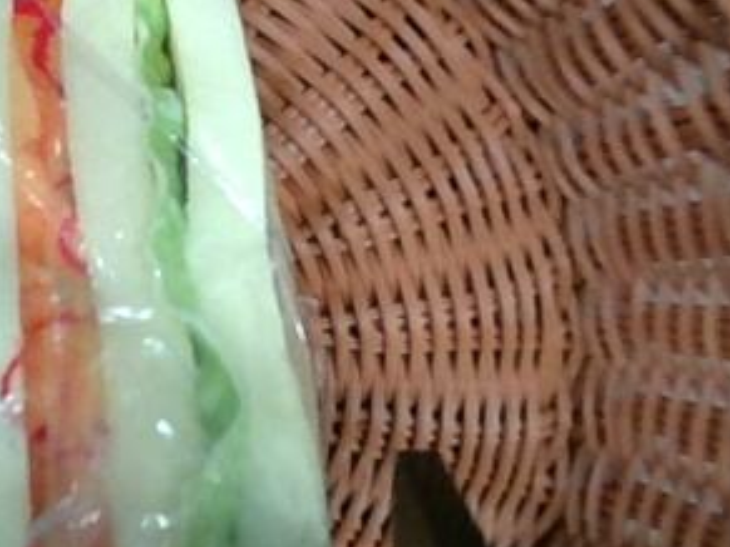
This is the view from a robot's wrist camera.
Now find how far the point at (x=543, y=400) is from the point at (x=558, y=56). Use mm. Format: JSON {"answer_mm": 71}
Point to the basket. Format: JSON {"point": [588, 184]}
